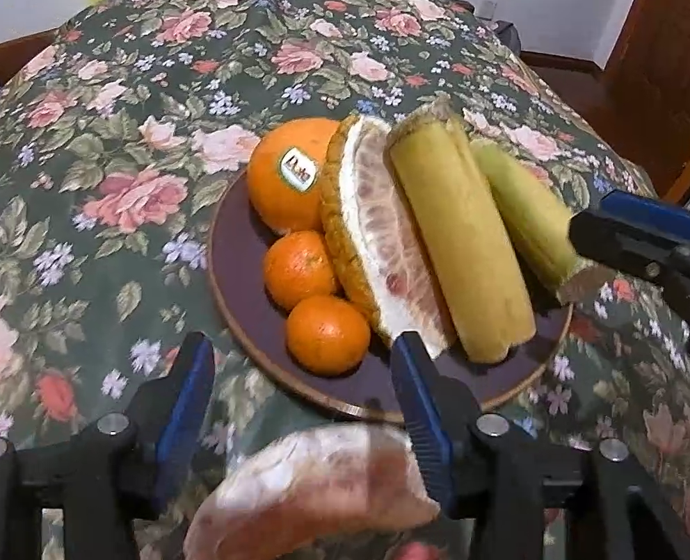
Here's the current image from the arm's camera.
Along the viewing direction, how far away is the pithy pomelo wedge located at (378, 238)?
Maybe 17.1 cm.
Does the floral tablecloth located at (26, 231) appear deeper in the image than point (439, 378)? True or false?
True.
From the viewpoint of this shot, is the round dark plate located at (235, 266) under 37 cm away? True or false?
True.
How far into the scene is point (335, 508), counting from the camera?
Its depth is about 14.3 cm.
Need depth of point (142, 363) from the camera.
Roughly 16.6 cm from the viewpoint.
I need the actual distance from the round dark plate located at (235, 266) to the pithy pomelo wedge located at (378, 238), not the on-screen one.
Somewhere around 7.2 cm.
